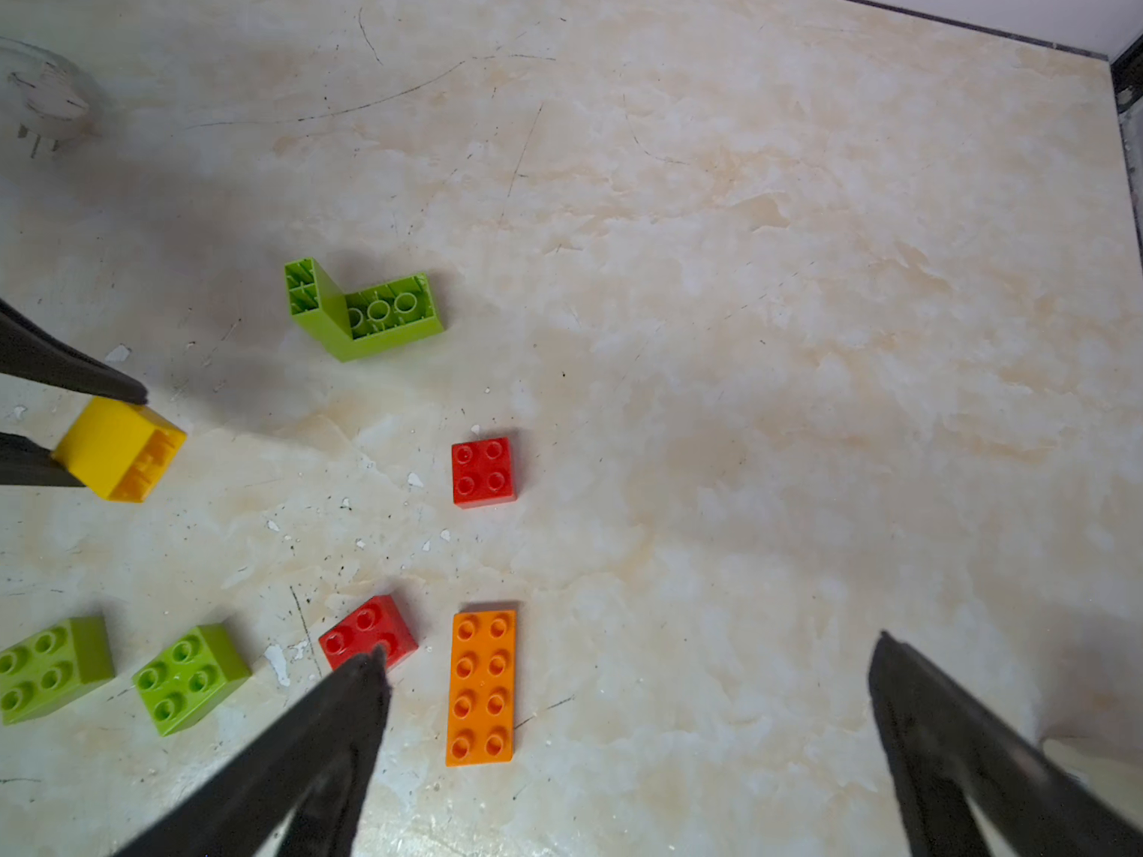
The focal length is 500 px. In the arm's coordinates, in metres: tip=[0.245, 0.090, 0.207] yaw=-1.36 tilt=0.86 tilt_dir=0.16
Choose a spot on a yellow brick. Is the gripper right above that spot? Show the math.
Yellow brick: pixel (121, 442)
Going straight down, the gripper lands at: (608, 636)
Gap right in the image ≈ -0.207 m
Gap up in the image ≈ 0.071 m
Image right, in the arm's axes = (cos(yaw), sin(yaw)) = (cos(-1.36), sin(-1.36)) = (0.209, -0.978)
Image up, in the arm's axes = (-sin(yaw), cos(yaw)) = (0.978, 0.209)
Move = gap right · image right + gap up · image up = -0.207 · (0.209, -0.978) + 0.071 · (0.978, 0.209) = (0.026, 0.217) m
Target = tip + move = (0.245, 0.090) + (0.026, 0.217) = (0.271, 0.307) m
Distance to move = √(0.026² + 0.217²) = 0.219 m
Lined up (within 0.02 m)? 0.219 ≥ 0.02, so no
